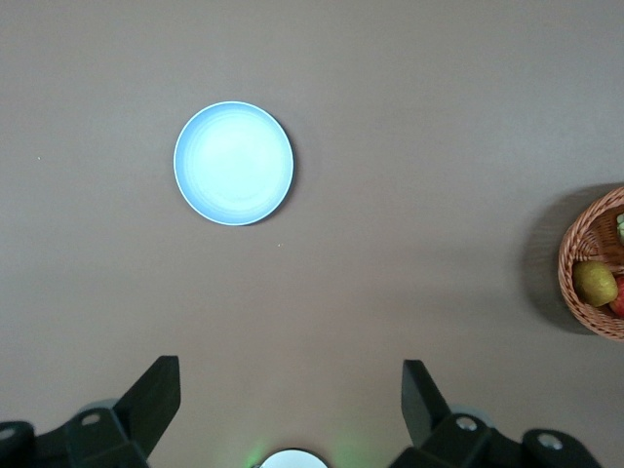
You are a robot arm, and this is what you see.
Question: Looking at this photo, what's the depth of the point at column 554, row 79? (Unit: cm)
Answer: Roughly 57.9 cm.

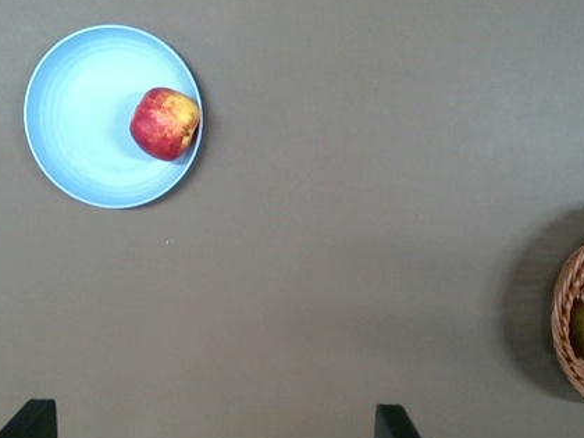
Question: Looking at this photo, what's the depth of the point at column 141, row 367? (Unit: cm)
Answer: Roughly 64.7 cm.

